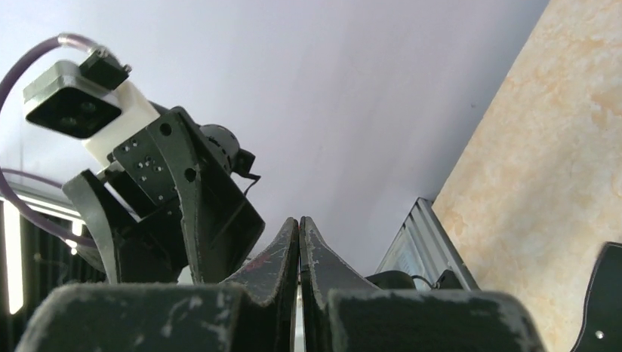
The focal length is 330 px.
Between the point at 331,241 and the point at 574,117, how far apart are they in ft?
1.680

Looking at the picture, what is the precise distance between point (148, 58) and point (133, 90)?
43.9 centimetres

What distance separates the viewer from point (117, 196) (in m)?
0.248

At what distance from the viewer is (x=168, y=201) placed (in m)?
0.228

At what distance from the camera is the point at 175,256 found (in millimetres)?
240

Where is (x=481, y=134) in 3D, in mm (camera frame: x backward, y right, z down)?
(-555, 290, -71)

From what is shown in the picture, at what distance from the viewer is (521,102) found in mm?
480

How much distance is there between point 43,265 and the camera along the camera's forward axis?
2982mm

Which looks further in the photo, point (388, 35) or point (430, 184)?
point (430, 184)

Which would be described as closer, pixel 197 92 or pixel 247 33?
pixel 247 33

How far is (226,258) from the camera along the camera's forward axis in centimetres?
20.0

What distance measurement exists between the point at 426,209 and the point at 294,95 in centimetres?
34.5

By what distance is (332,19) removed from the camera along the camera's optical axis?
56.3 centimetres

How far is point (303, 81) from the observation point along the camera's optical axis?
0.610 metres

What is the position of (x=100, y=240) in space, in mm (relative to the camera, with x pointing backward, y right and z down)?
(-207, -135, 41)

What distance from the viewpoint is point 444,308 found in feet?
0.106

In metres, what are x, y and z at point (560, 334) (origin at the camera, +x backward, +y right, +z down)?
(-0.318, 0.246, 0.156)

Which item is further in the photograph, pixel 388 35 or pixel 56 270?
pixel 56 270

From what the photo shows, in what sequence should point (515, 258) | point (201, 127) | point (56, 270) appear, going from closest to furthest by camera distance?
point (201, 127)
point (515, 258)
point (56, 270)

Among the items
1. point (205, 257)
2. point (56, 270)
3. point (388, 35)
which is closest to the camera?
point (205, 257)

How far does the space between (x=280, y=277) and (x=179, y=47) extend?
61.9 cm

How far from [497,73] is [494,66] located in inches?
0.55

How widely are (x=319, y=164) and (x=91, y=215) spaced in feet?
1.637
